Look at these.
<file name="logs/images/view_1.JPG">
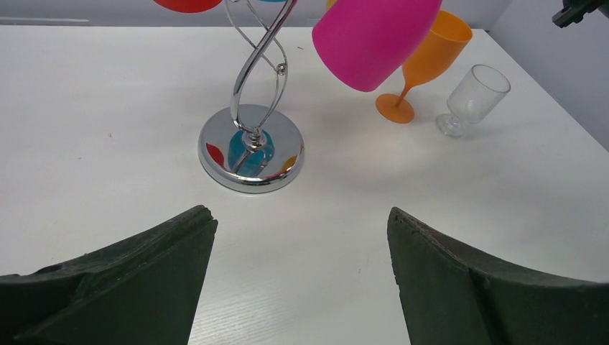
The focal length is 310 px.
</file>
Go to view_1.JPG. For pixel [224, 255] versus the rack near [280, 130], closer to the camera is pixel [224, 255].
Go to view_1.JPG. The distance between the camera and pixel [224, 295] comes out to 33.3 cm.
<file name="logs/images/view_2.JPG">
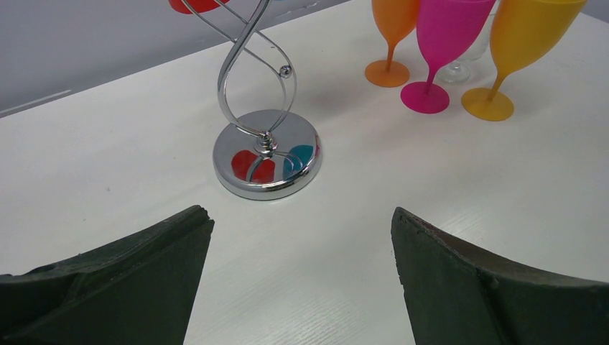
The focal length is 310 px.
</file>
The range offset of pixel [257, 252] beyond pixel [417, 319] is 23.8 cm.
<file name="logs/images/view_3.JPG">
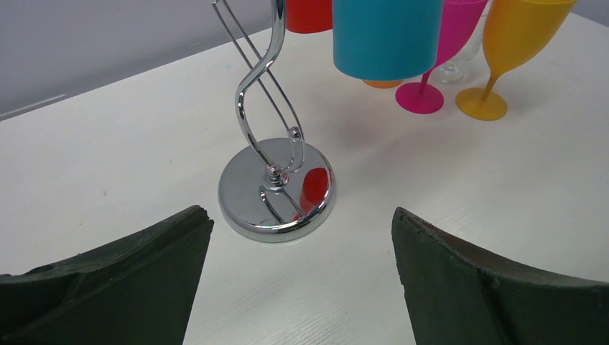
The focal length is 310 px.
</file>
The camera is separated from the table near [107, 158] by 43.8 cm.
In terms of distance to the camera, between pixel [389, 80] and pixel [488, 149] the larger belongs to pixel [488, 149].
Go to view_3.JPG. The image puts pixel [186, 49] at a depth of 61.6 cm.
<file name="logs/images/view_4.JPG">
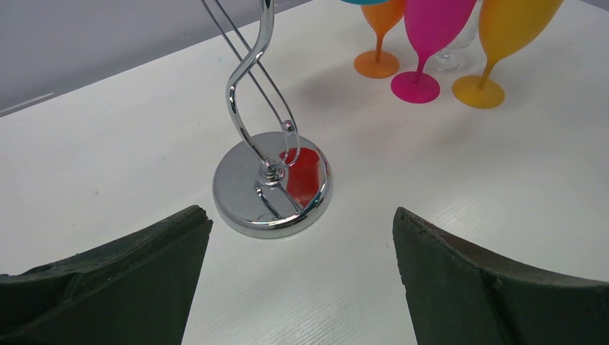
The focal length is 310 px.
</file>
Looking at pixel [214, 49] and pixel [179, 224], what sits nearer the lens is pixel [179, 224].
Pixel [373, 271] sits 32.3 cm from the camera.
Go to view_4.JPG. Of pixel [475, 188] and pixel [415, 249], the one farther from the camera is pixel [475, 188].
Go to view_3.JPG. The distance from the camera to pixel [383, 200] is 38.3 cm.
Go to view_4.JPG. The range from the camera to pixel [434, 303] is 9.7 cm.
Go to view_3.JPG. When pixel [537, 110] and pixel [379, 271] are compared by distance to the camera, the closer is pixel [379, 271].
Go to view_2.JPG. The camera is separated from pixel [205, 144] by 44.4 cm.
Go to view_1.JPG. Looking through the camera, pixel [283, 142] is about 44.6 cm away.
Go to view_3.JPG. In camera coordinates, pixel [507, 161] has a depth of 41.2 cm.
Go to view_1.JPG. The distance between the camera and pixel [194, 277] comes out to 12.4 cm.
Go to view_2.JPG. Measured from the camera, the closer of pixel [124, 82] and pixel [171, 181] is pixel [171, 181].
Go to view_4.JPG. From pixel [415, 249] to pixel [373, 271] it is 22.3 cm.
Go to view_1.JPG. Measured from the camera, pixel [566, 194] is 54.7 cm away.
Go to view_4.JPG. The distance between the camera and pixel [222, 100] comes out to 48.5 cm.
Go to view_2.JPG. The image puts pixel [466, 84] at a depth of 50.3 cm.
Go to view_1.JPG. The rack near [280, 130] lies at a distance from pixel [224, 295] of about 23.8 cm.
